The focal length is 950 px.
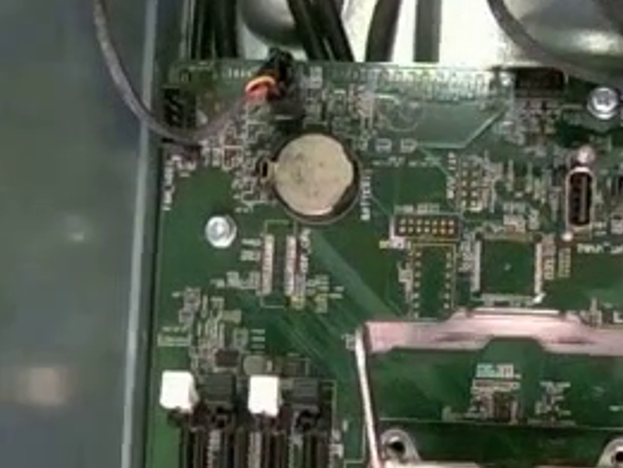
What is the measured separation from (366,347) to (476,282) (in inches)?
1.26

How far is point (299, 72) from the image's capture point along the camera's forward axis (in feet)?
0.818

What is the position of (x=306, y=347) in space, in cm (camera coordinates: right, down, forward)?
(-0.1, 2.8, 23.8)

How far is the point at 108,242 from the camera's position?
0.748ft

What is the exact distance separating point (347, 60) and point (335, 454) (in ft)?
0.340

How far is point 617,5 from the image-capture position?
186mm

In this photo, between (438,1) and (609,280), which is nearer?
(609,280)

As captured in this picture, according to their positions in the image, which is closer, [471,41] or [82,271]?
[82,271]

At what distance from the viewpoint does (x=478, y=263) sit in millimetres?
233

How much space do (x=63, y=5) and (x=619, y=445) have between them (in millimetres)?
156

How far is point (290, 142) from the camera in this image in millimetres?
242

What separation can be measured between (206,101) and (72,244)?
60mm

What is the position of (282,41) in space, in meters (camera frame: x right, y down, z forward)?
(-0.007, -0.051, 0.268)

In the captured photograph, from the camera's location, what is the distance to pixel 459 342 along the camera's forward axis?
22.8 centimetres

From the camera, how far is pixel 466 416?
227mm

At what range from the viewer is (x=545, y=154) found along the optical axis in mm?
234

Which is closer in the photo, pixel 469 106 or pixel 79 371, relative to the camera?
pixel 79 371
